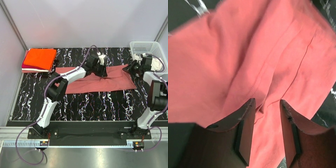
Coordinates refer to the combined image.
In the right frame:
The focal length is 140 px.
Q1. What is the depth gap between the gripper fingertips and the shirt at (261, 52), along the approach direction only?
A1. The shirt at (261, 52): 7.5 centimeters.

Q2. L/R offset to the shirt at (261, 52) from the tips?
A2. Around 0.9 centimeters to the left.

